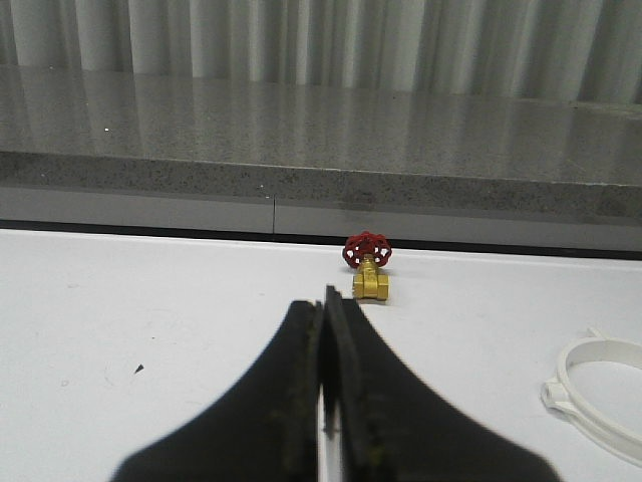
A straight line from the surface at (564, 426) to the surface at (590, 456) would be 3 cm long.
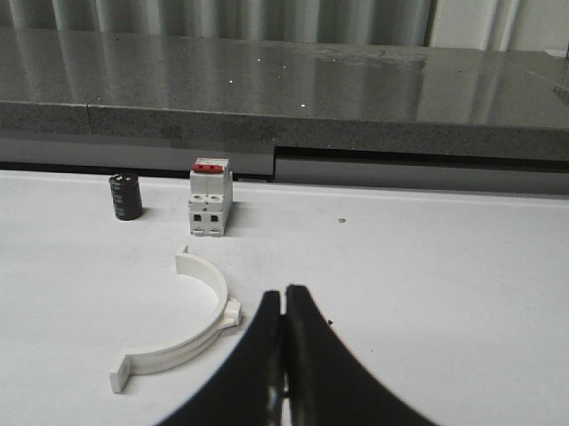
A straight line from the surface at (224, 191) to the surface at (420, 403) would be 27 cm long.
